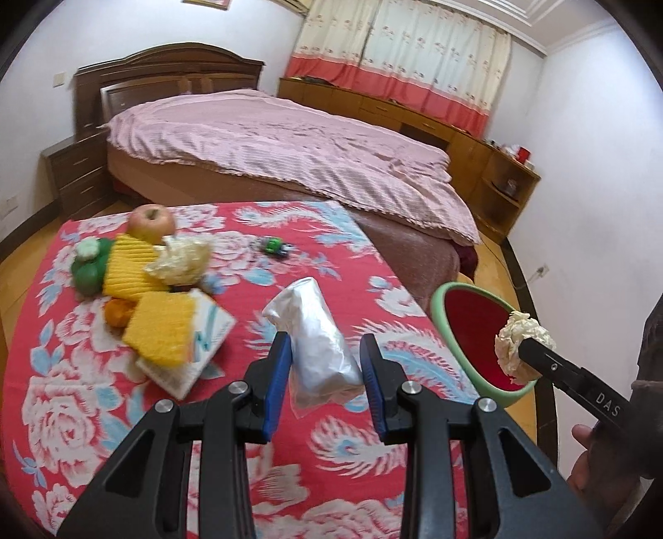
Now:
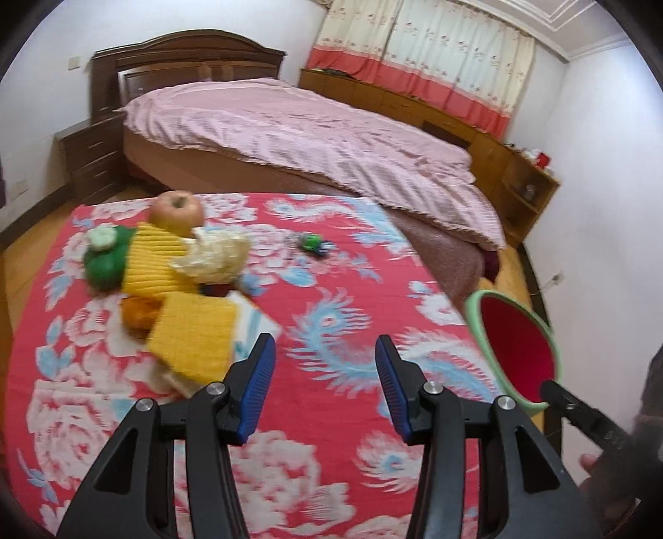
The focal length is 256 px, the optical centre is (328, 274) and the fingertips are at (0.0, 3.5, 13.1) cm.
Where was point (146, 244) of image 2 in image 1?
[123, 252]
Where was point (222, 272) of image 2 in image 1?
[188, 274]
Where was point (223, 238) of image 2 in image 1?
[187, 244]
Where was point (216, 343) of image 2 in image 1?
[176, 330]
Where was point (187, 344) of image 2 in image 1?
[154, 334]
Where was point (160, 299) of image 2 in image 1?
[135, 299]
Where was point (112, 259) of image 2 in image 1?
[96, 267]
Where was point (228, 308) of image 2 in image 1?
[188, 301]
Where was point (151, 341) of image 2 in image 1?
[126, 333]
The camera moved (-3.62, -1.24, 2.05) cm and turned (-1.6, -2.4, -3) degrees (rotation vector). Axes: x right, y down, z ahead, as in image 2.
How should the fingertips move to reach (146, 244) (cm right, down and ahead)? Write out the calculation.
Same point in image 1: (123, 252)
Lens distortion: too large to triangulate
Depth: about 19.3 cm
Right of the camera: about -17.0 cm
Down from the camera: about -2.8 cm
Offset = (right, down, depth) - fingertips = (-17.0, -2.8, 19.3) - (0.0, 3.5, 13.1) = (-17.0, -6.3, 6.2) cm
Is that point where the fingertips would close? no
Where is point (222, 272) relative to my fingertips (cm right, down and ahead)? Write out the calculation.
Same point in image 1: (188, 274)
Lens distortion: too large to triangulate
Depth: about 21.5 cm
Right of the camera: about -9.5 cm
Down from the camera: about -0.2 cm
Offset = (right, down, depth) - fingertips = (-9.5, -0.2, 21.5) - (0.0, 3.5, 13.1) = (-9.5, -3.7, 8.4) cm
Is that point where the fingertips would close? no
